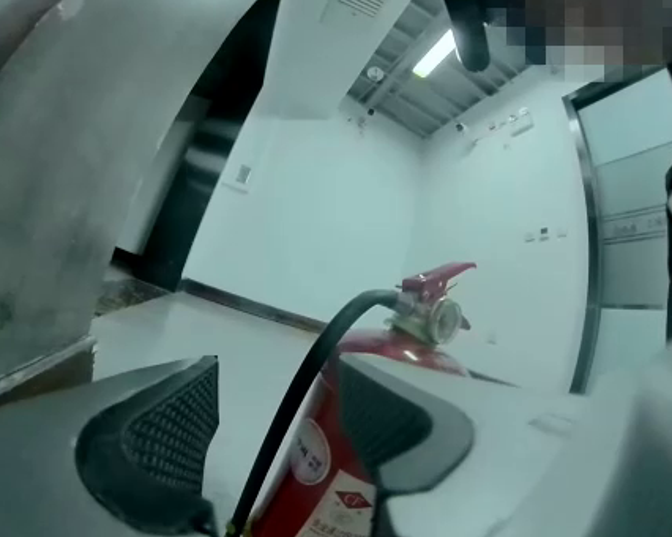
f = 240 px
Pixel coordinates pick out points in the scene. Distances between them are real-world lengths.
Say how far the spot at (458, 112) is from the spot at (207, 343). No need to be exact.
=> about 396 cm
Estimate how far from the lens the spot at (458, 112) is. No need to be exact.
=> about 290 cm
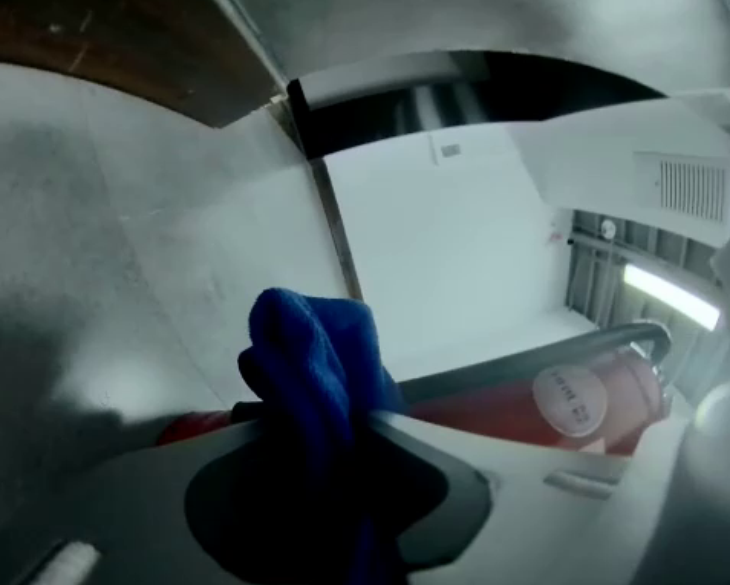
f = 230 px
Say how far the spot at (404, 160) is from the spot at (513, 189). No need to be exact.
=> about 135 cm
Estimate how far from the lens the spot at (372, 179) is. No need to be exact.
=> about 223 cm
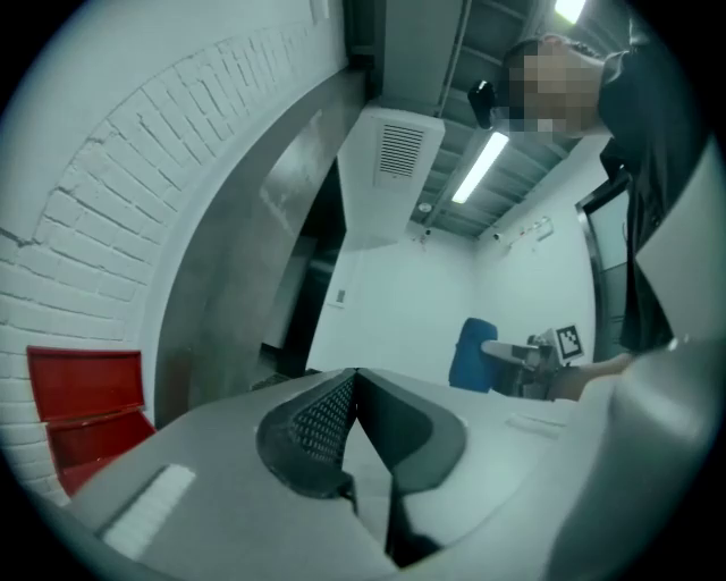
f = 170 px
Say how far the spot at (472, 311) is from the spot at (336, 272). No need to be exact.
=> about 255 cm
Estimate how far from the lens the spot at (472, 311) is. No need to be exact.
=> about 276 cm
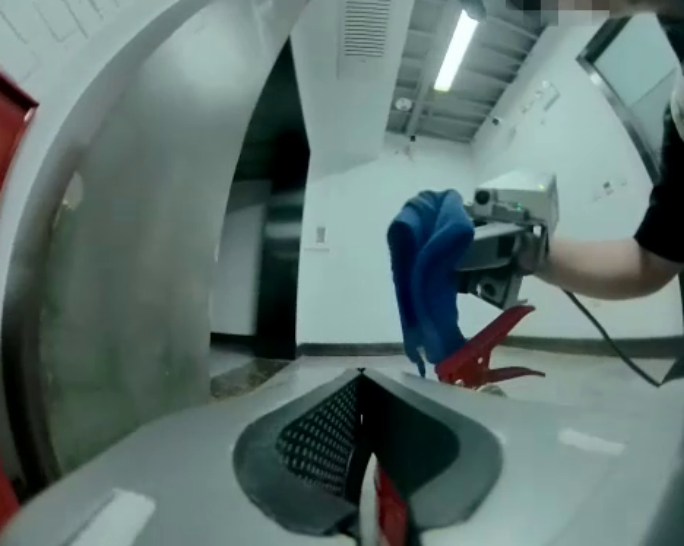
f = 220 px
Say how far the spot at (414, 137) is from the spot at (510, 300). No need to be exact.
=> about 341 cm
Estimate how far from the lens the spot at (414, 137) is. No need to be exact.
=> about 279 cm
